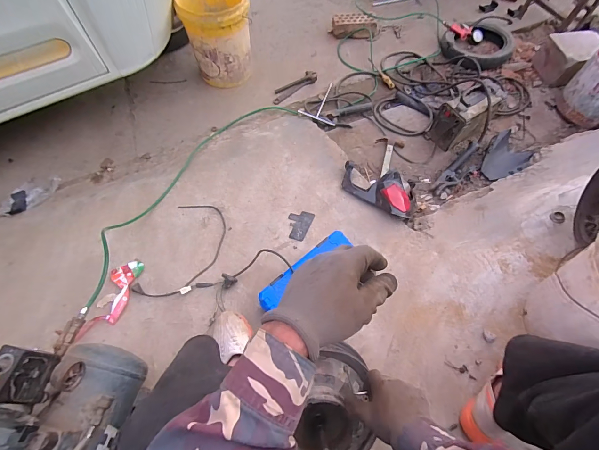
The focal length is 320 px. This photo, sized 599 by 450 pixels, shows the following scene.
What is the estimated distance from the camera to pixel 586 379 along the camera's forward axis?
436mm

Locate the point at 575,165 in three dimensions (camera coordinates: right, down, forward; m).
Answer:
(0.966, -0.207, 1.113)

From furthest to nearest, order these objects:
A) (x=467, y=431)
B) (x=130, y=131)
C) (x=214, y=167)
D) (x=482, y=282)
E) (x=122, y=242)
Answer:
1. (x=130, y=131)
2. (x=214, y=167)
3. (x=122, y=242)
4. (x=482, y=282)
5. (x=467, y=431)

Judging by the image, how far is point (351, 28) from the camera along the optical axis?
162.3 cm

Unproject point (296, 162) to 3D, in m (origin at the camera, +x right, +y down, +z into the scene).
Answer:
(-0.012, -0.242, 1.235)

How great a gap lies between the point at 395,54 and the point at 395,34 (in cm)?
15.5

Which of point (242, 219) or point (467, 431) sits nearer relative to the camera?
point (467, 431)

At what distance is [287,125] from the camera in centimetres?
140.4

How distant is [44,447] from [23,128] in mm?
1288

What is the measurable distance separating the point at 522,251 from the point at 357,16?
54.48 inches

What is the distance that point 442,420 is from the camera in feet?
2.36

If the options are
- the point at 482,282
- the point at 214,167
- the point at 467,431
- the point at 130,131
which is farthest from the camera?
the point at 130,131

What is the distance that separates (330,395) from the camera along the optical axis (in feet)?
1.93

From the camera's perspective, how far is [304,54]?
5.367 feet

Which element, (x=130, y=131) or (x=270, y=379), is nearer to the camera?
(x=270, y=379)

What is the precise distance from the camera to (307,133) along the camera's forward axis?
1.34 m

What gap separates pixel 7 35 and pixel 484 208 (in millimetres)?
1591

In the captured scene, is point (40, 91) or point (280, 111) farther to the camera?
point (280, 111)

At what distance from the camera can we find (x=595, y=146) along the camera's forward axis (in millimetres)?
1195

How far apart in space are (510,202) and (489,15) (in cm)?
124.8

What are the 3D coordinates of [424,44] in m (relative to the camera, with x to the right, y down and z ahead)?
(0.653, -0.945, 1.670)

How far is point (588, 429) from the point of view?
1.191 feet

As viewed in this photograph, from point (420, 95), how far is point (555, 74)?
626mm
